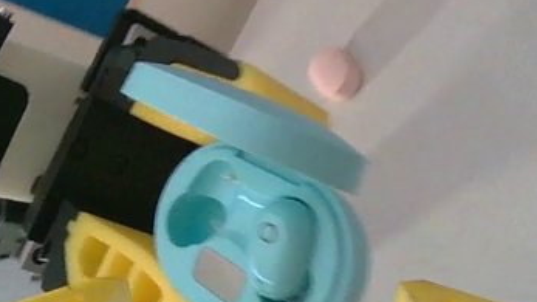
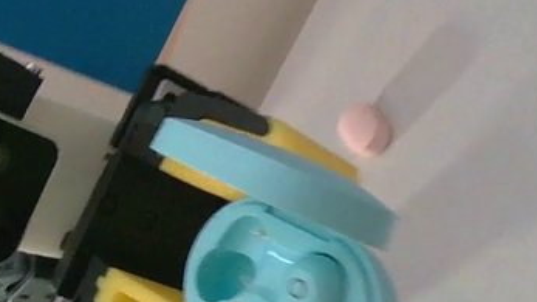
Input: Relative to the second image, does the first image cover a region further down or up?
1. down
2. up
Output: 1
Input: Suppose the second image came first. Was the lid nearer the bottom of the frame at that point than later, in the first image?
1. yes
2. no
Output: 1
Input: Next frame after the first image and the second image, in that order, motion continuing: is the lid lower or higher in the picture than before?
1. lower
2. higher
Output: 1
